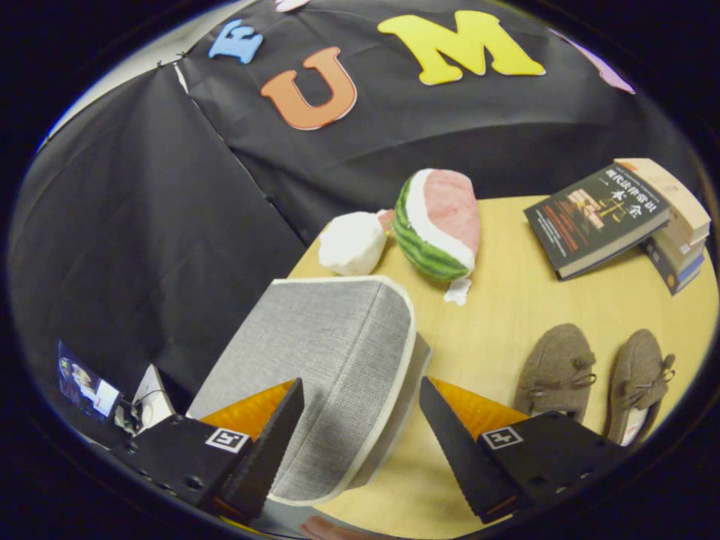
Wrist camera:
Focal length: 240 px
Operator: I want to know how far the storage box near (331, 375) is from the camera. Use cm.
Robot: Estimated at 15.5 cm.
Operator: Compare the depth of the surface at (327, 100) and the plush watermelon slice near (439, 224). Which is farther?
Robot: My answer is the surface at (327, 100).
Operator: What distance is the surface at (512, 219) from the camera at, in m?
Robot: It's roughly 0.434 m from the lens.
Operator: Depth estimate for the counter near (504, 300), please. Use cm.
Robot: It's about 31.4 cm away.
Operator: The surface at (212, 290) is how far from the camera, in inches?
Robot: 33.8 in, roughly.
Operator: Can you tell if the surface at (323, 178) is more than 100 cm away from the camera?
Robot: No.
